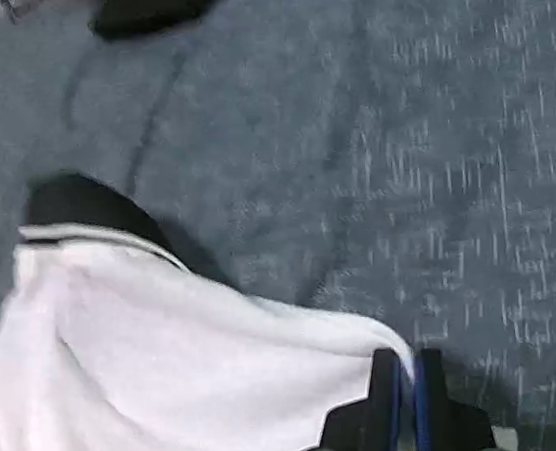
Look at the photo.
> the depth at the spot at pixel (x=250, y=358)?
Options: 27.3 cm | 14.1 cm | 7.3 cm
14.1 cm
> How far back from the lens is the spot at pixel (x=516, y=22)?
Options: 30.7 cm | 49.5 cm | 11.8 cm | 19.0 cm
19.0 cm
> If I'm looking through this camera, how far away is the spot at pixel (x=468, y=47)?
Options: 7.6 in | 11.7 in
7.6 in
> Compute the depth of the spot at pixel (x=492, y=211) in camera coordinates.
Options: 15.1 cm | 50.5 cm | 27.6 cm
15.1 cm
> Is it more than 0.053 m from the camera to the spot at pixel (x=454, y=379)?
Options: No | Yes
Yes
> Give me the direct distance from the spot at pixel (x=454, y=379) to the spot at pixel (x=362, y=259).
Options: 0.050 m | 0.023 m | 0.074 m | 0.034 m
0.050 m
